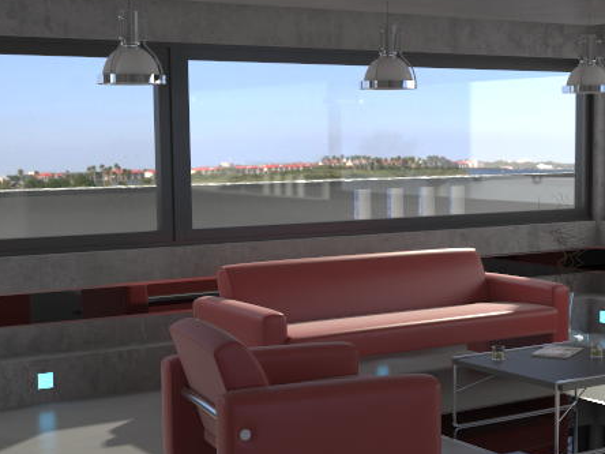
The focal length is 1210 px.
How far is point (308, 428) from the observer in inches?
207

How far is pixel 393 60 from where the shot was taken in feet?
25.9

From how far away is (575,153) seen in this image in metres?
11.2

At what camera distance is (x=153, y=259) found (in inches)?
352

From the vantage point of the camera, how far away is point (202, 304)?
8307 mm

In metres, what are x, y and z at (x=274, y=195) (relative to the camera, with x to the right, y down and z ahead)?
(-0.22, -0.24, 9.58)

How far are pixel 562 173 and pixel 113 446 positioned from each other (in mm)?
5644

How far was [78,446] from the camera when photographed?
7.05m

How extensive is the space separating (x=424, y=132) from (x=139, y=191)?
2.63 m

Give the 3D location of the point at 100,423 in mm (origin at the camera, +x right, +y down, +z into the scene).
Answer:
(-1260, 1228, 7615)

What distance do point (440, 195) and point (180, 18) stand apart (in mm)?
2828

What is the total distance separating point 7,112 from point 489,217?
4.31m

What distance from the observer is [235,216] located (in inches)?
371

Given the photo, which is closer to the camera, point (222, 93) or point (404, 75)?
point (404, 75)

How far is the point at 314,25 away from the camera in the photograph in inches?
374

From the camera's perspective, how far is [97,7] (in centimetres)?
862

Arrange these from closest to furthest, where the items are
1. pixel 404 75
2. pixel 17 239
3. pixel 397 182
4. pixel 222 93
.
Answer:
pixel 404 75 < pixel 17 239 < pixel 222 93 < pixel 397 182

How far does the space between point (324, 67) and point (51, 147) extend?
92.2 inches

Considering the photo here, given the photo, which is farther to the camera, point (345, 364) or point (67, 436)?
point (67, 436)

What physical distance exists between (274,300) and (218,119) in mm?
1632

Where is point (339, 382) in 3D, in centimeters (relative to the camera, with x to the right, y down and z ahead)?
(17, 70, 539)

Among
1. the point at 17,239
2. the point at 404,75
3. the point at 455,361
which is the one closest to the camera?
the point at 455,361

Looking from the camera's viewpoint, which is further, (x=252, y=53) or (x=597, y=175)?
(x=597, y=175)
